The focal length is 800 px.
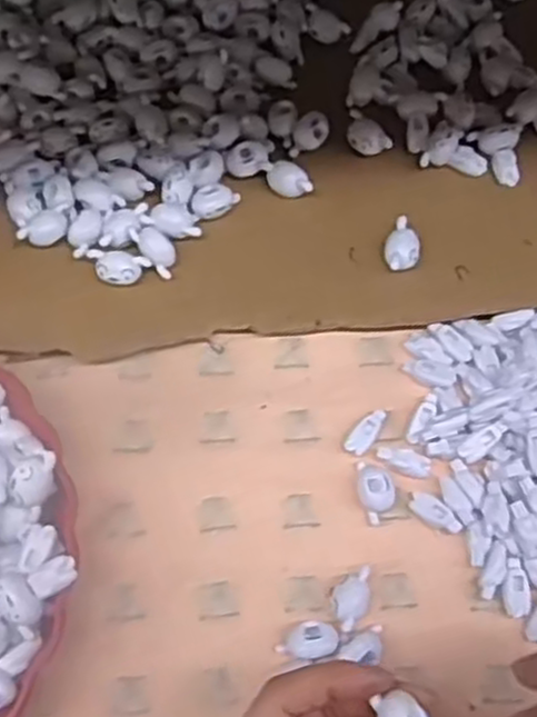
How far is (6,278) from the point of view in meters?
0.456

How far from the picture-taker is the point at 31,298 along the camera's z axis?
17.65 inches

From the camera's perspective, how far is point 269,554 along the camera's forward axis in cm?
39.4

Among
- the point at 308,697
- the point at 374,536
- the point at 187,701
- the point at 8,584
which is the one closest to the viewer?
the point at 308,697

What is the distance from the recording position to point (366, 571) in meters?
0.377

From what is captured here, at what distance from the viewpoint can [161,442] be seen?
42.1 centimetres

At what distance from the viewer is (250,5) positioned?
0.533 metres

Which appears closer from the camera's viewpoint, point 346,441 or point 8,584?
point 8,584

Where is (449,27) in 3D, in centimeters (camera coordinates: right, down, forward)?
(11.3, -20.3, 53.2)

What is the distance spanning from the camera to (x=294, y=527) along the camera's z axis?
40.1 centimetres

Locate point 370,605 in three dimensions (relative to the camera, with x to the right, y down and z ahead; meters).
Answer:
(0.050, 0.121, 0.380)

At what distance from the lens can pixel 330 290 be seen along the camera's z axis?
449mm

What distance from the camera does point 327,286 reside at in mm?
451

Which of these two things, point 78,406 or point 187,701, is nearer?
point 187,701

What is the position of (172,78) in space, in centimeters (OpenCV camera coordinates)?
(-5.8, -16.6, 51.2)

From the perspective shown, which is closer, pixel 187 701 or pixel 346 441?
pixel 187 701

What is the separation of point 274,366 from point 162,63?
0.209 metres

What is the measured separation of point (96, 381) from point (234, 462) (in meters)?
0.090

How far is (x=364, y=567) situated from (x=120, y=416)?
0.153 metres

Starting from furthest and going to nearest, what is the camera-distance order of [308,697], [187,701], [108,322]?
[108,322] → [187,701] → [308,697]

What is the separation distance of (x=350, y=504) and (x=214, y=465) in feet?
0.242

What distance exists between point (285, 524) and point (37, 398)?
151 millimetres

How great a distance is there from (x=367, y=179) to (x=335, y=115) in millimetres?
48
